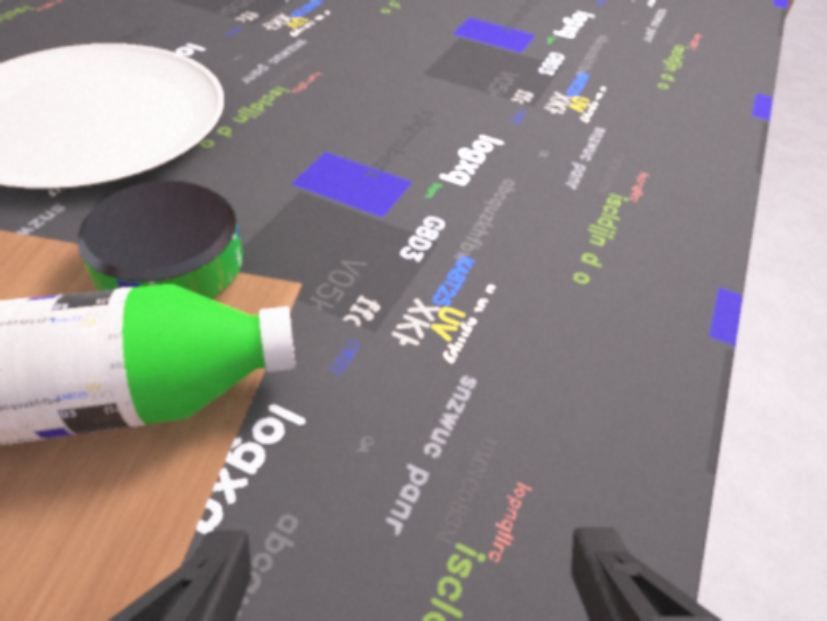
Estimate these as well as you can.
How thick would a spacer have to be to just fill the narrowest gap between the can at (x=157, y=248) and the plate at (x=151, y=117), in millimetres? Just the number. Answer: 39
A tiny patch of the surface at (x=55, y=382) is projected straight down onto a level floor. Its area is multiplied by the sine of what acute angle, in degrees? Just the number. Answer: 38
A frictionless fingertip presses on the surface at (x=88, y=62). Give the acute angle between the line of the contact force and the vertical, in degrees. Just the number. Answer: 25
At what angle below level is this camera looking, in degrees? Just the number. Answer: 48
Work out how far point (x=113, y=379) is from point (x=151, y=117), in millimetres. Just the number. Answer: 292
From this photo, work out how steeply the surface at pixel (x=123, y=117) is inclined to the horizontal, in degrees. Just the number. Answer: 0
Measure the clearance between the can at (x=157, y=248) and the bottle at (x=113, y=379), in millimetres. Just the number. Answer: 19
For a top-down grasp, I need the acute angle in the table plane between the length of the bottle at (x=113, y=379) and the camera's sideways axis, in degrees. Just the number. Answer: 12
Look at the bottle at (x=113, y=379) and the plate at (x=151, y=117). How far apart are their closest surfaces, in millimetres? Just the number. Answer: 132
